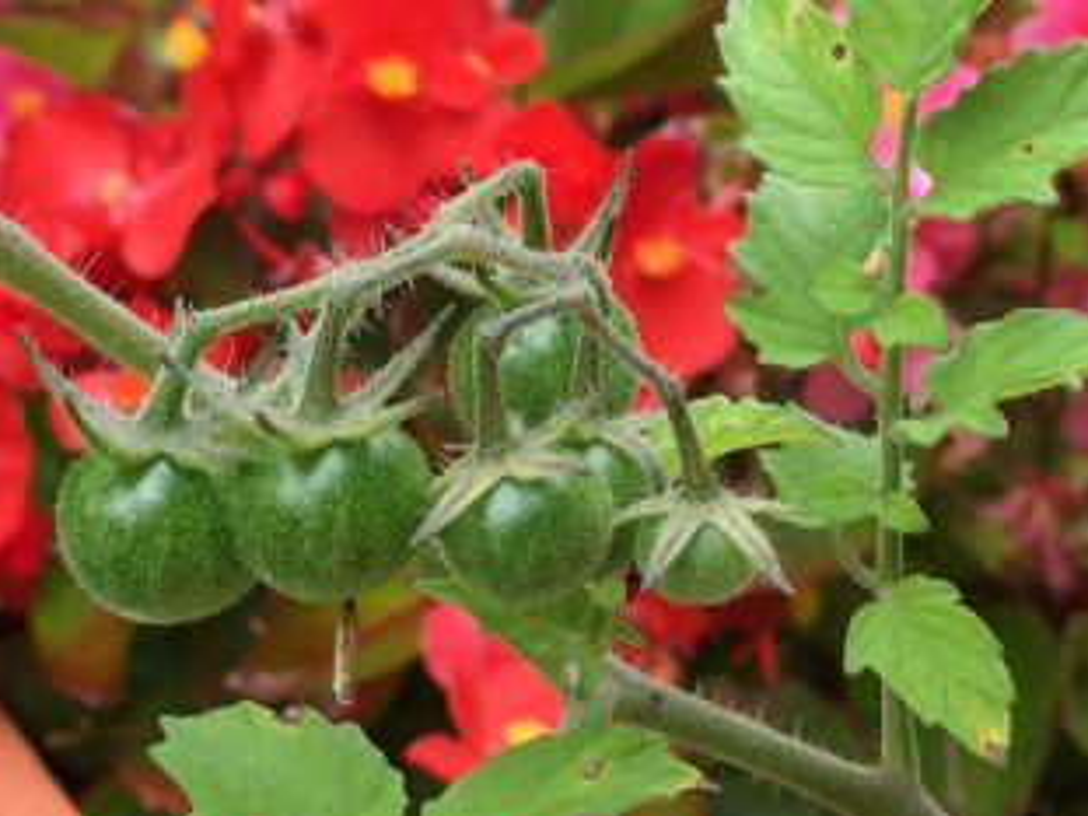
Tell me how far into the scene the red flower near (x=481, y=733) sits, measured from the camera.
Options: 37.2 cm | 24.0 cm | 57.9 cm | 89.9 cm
57.9 cm

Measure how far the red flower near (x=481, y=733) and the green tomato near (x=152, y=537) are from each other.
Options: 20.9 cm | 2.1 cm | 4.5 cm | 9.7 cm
20.9 cm

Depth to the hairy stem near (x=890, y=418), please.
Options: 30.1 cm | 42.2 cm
42.2 cm

